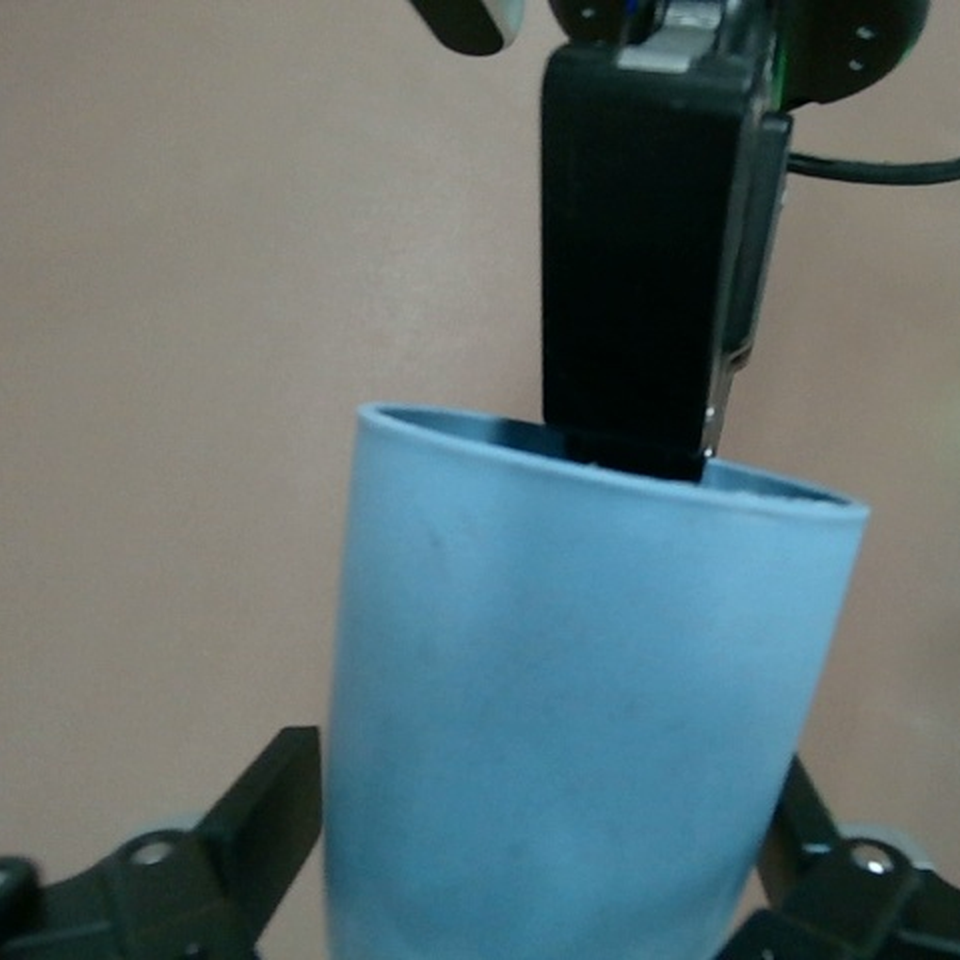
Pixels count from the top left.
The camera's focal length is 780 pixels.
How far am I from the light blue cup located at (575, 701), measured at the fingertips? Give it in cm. 9 cm, roughly.
